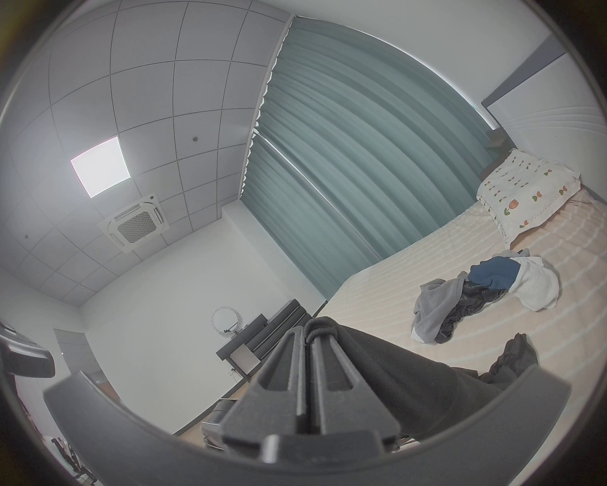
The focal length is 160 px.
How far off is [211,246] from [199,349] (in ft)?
6.562

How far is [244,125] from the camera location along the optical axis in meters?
2.001

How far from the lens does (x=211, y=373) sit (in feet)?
7.083

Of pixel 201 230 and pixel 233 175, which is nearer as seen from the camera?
pixel 233 175

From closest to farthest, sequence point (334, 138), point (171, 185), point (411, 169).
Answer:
point (411, 169) → point (334, 138) → point (171, 185)

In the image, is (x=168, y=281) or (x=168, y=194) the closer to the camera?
(x=168, y=194)

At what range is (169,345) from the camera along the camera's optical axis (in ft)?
6.873

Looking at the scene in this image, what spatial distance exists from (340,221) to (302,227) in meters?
0.744

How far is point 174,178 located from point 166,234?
124.1cm

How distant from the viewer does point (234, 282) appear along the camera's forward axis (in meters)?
3.004

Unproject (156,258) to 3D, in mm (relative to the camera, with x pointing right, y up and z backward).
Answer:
(-2952, -302, -2593)

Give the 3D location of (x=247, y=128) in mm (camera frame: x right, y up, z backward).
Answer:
(-835, 1729, -2093)

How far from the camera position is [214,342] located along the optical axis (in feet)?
7.965

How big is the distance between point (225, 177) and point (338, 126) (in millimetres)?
2119

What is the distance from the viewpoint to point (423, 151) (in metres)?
1.078

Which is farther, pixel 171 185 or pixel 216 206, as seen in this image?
pixel 216 206

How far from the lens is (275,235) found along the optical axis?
3227 millimetres

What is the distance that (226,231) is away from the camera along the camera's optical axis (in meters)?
3.366

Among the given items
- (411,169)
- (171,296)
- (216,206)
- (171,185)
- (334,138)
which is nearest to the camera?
(411,169)

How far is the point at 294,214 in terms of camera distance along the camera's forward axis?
2.561 metres

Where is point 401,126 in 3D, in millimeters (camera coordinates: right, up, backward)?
(843, 1002, -1085)

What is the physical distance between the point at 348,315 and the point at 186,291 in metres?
2.959

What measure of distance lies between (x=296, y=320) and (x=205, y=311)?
167.8 cm
